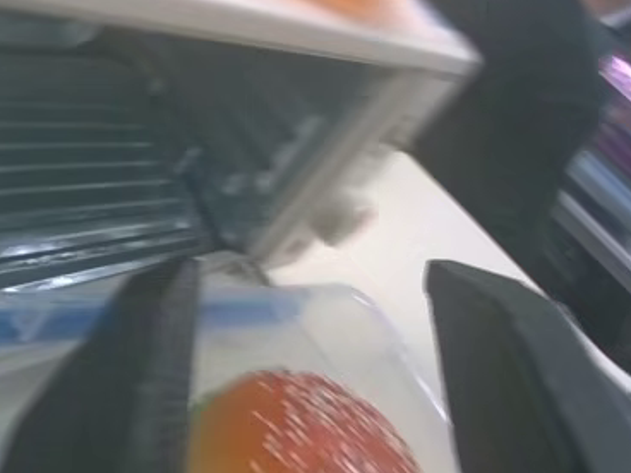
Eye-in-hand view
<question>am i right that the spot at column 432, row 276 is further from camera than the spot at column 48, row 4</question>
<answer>No.</answer>
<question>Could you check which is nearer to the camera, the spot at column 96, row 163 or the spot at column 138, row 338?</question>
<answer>The spot at column 138, row 338.</answer>
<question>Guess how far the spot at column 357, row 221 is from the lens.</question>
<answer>0.396 meters.</answer>
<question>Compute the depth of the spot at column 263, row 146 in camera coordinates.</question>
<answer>0.374 meters.</answer>
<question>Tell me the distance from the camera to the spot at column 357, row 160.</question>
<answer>0.352 meters.</answer>
